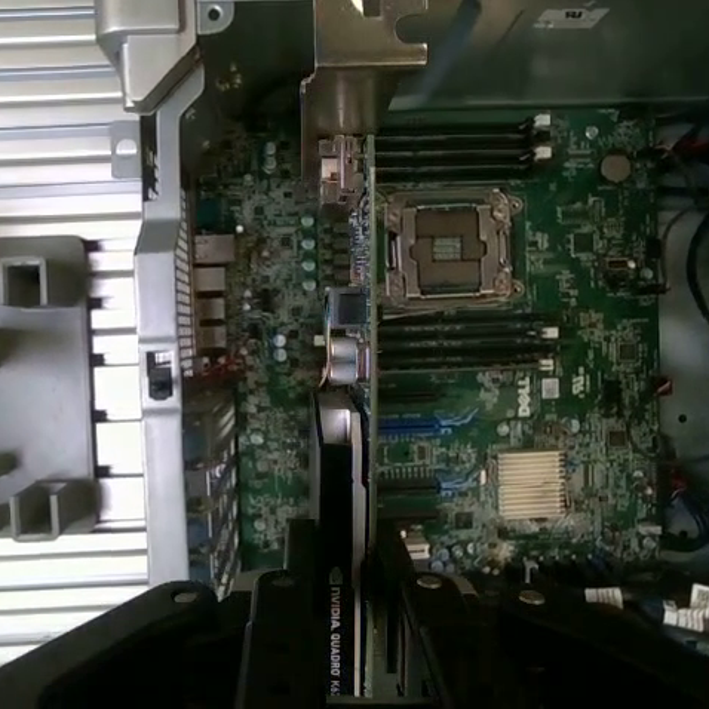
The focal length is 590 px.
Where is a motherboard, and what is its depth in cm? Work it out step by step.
Pixel: (510, 279)
Opposite edges: (232, 357), (655, 334)
Span in the image = sqrt((655 - 232)^2 + (357 - 334)^2) = 424 px
Real span ≈ 28.4 cm
Depth = focal length * real span / span in the image = 590 * 28.4 / 424 = 39.5 cm
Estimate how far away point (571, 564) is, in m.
0.393
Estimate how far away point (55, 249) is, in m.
0.399
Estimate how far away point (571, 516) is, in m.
0.395
